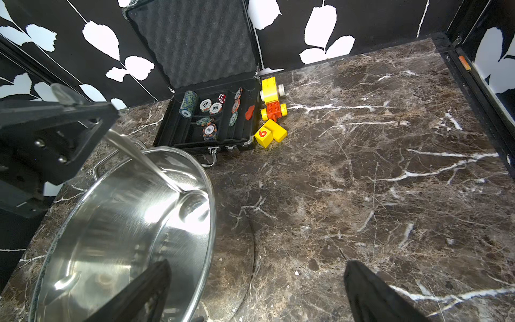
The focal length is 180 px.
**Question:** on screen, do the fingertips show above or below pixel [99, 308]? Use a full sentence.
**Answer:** The fingertips appear above pixel [99, 308] in the picture.

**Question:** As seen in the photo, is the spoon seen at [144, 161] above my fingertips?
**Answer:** Yes.

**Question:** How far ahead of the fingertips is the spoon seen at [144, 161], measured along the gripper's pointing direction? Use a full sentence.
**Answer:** Measured along the approach axis, the fingertips are short of the spoon seen at [144, 161] by 18.3 cm.

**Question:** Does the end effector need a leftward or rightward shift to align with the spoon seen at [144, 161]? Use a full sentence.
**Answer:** In the photo, the spoon seen at [144, 161] is found to the left of the gripper.

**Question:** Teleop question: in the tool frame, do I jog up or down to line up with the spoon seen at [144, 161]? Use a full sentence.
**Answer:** In the gripper's frame, pointing straight at the spoon seen at [144, 161] requires the gripper to move down.

